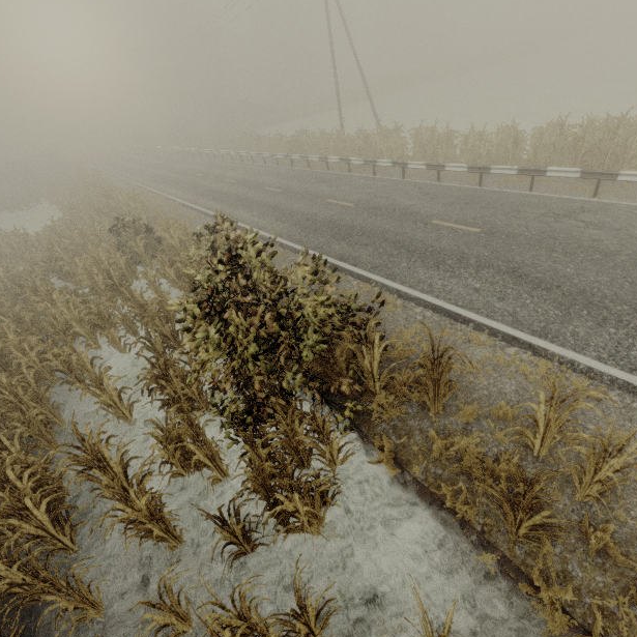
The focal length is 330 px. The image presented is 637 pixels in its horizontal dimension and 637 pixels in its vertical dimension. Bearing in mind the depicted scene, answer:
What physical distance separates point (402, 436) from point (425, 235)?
7.28 meters

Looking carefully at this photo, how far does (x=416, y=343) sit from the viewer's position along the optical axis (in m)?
7.59

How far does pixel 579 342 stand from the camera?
6.44m

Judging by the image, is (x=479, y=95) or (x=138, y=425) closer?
(x=138, y=425)

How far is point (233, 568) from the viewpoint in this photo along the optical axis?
516 centimetres

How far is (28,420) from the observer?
705cm

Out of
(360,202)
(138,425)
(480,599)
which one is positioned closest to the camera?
(480,599)

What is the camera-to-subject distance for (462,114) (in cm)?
2900

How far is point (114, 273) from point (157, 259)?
1.58 metres

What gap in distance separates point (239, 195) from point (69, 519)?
17.8m

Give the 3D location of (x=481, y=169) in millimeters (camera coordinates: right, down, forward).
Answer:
(6490, -5948, 13196)

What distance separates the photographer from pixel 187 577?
17.0 ft

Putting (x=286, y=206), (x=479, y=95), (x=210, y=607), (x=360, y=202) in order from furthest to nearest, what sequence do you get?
(x=479, y=95) > (x=286, y=206) > (x=360, y=202) > (x=210, y=607)

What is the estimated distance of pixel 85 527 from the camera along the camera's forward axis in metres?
6.11

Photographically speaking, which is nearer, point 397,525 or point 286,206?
point 397,525

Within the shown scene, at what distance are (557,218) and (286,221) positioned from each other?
10046mm

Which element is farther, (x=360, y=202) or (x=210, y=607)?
(x=360, y=202)

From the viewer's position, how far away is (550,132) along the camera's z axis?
15779 millimetres
